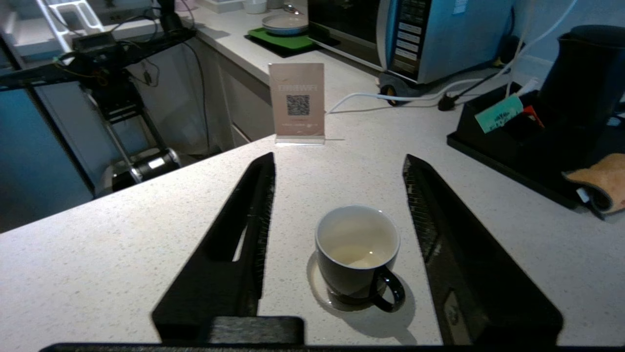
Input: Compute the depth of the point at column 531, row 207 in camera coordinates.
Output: ~19.7 inches
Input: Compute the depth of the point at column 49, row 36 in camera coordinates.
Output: ~50.3 inches
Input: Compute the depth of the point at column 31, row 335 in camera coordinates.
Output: ~14.1 inches
